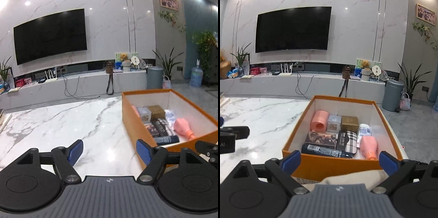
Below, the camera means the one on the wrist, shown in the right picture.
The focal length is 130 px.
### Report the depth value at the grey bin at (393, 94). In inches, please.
Around 65.3 in.

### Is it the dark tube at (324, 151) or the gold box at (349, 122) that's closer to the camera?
Looks like the dark tube.

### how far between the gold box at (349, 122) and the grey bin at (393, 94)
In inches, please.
About 55.9 in.

